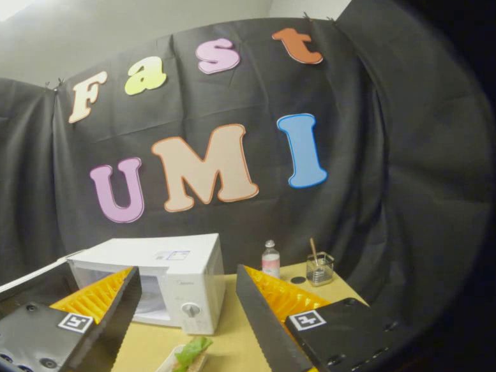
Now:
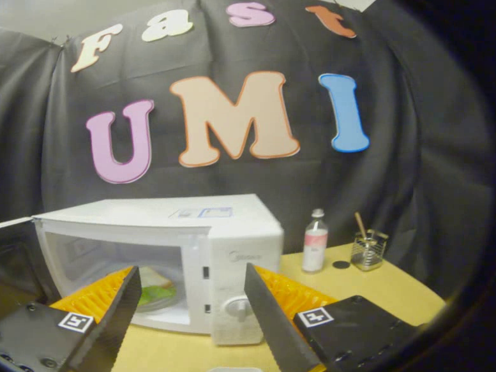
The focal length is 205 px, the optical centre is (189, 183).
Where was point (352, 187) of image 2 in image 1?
[309, 216]
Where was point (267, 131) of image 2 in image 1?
[230, 180]
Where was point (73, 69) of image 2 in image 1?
[70, 120]
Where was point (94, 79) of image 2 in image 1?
[90, 132]
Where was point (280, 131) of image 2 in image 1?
[241, 178]
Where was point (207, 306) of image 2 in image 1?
[177, 309]
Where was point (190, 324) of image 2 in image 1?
[170, 320]
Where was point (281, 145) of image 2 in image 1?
[243, 189]
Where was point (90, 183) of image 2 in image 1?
[100, 222]
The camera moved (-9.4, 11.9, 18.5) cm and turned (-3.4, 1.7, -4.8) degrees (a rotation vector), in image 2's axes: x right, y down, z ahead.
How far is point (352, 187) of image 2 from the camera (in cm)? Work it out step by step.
In image 1: (309, 216)
Lens distortion: too large to triangulate
Estimated depth ≈ 48.3 cm
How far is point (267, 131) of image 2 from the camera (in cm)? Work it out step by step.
In image 1: (230, 180)
Lens distortion: too large to triangulate
Estimated depth ≈ 53.8 cm
